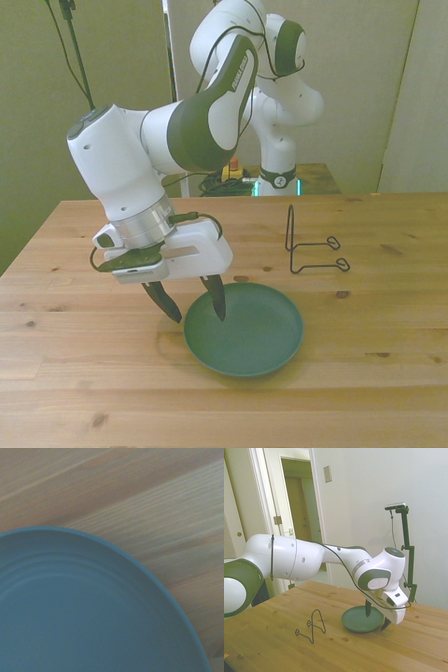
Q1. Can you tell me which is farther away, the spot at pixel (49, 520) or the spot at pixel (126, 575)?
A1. The spot at pixel (49, 520).

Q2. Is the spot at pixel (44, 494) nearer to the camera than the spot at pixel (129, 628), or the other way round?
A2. The spot at pixel (129, 628).

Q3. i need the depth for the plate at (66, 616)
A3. ~188 millimetres.

